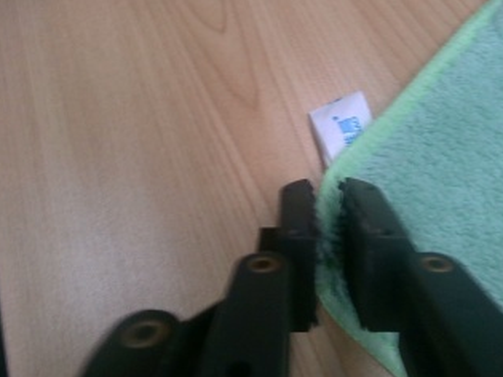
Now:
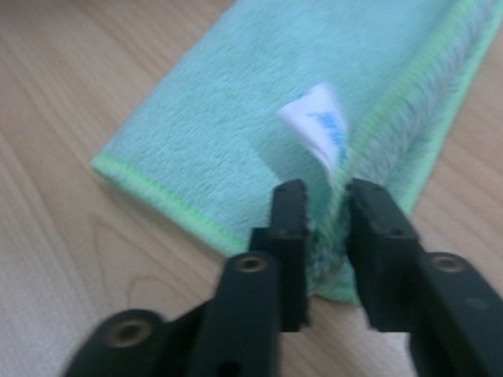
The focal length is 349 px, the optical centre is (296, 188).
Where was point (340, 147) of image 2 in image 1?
moved
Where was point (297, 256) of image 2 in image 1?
on the gripper
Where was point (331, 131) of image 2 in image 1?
moved
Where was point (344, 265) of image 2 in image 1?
moved
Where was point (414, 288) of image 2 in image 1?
on the gripper
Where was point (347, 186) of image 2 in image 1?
moved
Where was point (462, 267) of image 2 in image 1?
on the gripper
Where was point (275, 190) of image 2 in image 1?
on the gripper
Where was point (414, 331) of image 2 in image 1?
on the gripper
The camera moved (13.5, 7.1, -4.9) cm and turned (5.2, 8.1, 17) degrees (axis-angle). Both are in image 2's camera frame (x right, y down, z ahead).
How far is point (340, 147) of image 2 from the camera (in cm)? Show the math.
Same point in image 1: it moved, so can't triangulate
Estimated depth: about 11.4 cm
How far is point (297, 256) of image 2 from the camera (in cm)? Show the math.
Same point in image 1: it moves with the camera, so can't triangulate
Estimated depth: about 7.4 cm
